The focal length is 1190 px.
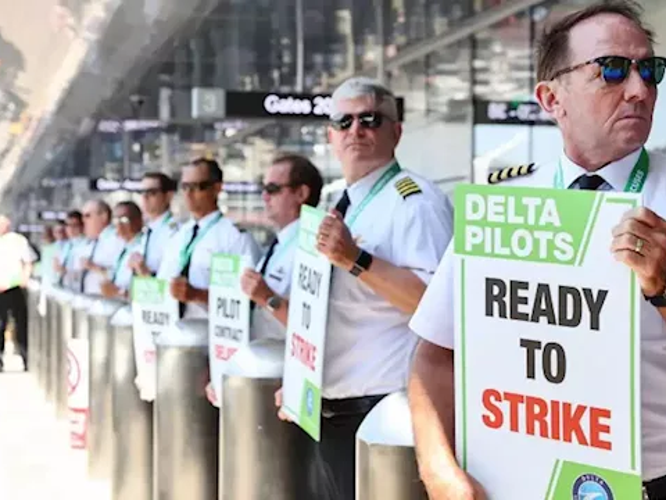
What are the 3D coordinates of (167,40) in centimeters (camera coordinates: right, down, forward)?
(-149, -188, 1076)

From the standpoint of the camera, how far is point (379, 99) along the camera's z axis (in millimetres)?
3326

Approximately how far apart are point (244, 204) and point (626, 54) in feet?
57.5

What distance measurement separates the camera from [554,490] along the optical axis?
175 centimetres

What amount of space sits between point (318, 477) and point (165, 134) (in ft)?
53.1

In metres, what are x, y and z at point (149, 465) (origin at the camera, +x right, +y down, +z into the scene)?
(-0.82, 0.96, 5.31)

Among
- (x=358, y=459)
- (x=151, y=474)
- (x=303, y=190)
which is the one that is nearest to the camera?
(x=358, y=459)

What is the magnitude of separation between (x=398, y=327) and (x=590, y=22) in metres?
1.44

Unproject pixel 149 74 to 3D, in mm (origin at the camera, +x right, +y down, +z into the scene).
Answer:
(-1971, -1883, 12841)

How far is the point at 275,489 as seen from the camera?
3.51 metres

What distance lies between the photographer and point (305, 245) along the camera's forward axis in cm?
321

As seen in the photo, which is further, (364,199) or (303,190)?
(303,190)

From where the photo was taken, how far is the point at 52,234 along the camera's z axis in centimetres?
1960

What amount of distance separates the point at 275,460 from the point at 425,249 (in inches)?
34.5

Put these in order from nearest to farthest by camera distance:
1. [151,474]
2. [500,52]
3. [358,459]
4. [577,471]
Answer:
[577,471] < [358,459] < [151,474] < [500,52]

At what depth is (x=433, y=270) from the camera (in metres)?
3.05

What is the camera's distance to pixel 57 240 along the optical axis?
15867mm

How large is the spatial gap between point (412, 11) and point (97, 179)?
946cm

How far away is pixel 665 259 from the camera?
1.59m

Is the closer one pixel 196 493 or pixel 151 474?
pixel 196 493

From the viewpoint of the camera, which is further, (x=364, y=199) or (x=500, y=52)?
(x=500, y=52)

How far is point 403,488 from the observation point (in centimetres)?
224

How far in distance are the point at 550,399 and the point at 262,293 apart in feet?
6.89
